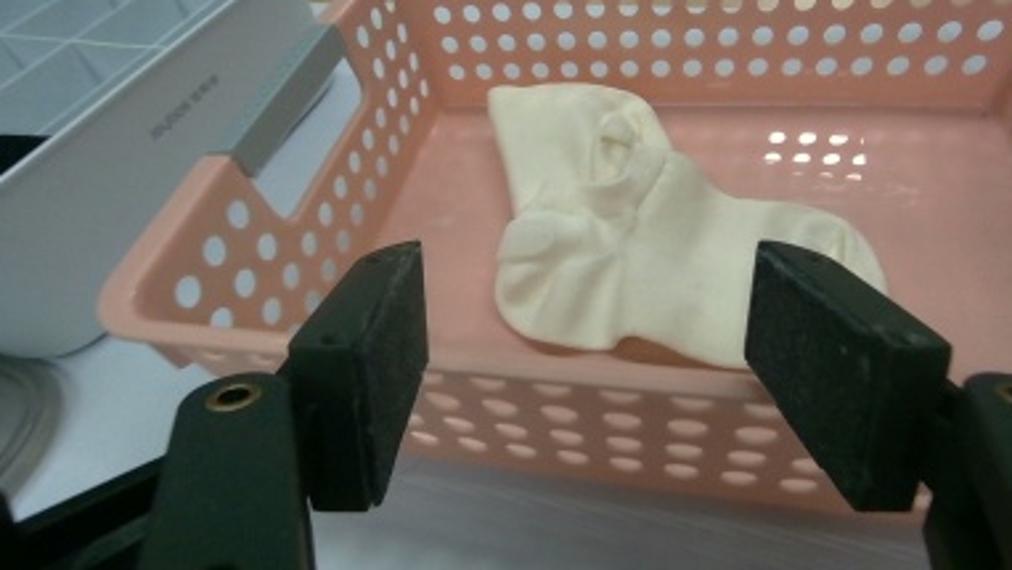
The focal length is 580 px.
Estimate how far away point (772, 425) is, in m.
0.118
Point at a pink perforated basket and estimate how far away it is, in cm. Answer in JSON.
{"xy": [721, 25], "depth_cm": 25.8}
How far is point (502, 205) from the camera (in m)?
0.263
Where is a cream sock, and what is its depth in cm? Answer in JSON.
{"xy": [631, 245], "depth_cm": 21.8}
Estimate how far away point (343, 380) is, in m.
0.067
